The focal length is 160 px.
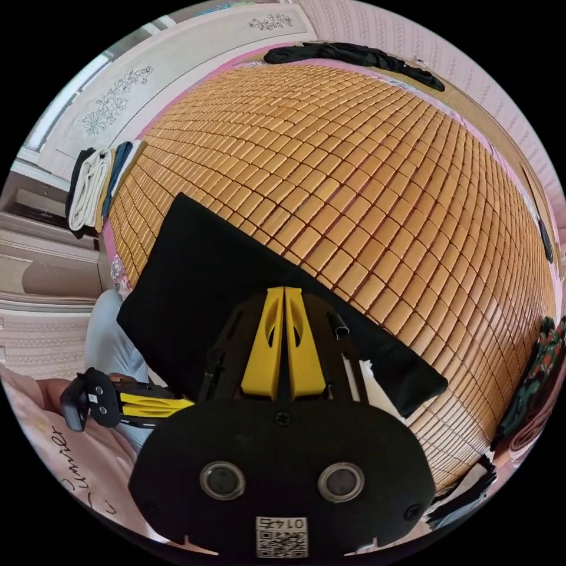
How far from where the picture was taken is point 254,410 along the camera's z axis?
4.6 centimetres

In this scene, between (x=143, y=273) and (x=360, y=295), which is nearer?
(x=360, y=295)

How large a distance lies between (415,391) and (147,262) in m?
0.411

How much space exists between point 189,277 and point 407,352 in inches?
10.51

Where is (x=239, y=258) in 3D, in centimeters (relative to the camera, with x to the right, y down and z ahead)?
(-4.9, -3.3, 17.5)

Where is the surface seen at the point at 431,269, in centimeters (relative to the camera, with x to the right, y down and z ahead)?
(16.7, -2.2, 14.1)

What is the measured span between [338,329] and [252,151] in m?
0.256

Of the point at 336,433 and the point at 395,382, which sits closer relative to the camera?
the point at 336,433

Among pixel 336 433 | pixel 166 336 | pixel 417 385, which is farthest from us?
pixel 166 336

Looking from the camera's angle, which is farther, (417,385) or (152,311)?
(152,311)

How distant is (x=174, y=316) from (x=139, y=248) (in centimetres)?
16.0

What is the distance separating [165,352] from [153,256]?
0.148 metres

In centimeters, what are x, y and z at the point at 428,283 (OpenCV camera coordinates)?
(16.2, -0.5, 14.2)

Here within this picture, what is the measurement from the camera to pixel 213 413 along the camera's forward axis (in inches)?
1.70

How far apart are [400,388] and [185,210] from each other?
1.164ft

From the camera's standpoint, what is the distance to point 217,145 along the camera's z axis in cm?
20.6

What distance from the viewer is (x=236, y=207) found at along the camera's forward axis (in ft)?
0.602

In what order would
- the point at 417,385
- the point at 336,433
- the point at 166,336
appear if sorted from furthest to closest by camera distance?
the point at 166,336 → the point at 417,385 → the point at 336,433

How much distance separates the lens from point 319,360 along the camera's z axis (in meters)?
0.068

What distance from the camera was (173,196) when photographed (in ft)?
0.694

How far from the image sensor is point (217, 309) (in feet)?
0.590

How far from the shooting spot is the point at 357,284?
157mm

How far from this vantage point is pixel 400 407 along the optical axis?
0.432 feet
